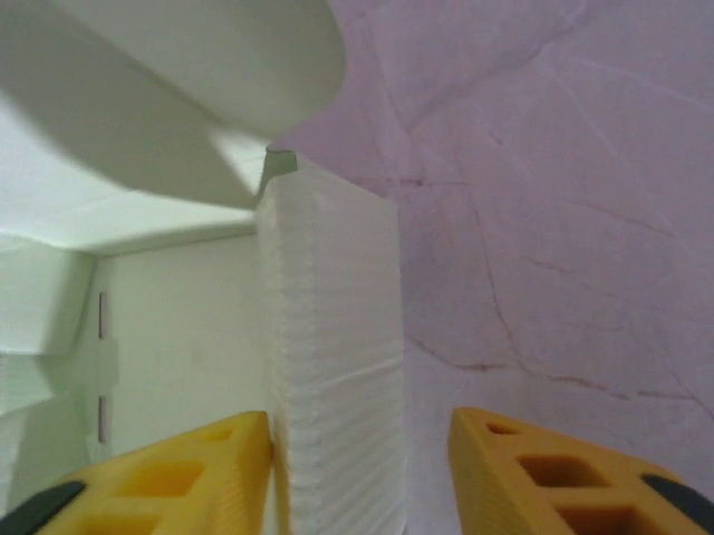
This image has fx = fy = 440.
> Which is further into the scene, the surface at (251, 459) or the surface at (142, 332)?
The surface at (142, 332).
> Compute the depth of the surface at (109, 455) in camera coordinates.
7.1 inches.
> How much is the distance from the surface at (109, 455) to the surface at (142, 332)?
2.2 inches.
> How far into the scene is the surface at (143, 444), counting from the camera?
6.8 inches.
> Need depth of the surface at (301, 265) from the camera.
2.8 inches.
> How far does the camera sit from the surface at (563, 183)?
4.3 inches.
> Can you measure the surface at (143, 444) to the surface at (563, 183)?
6.9 inches.
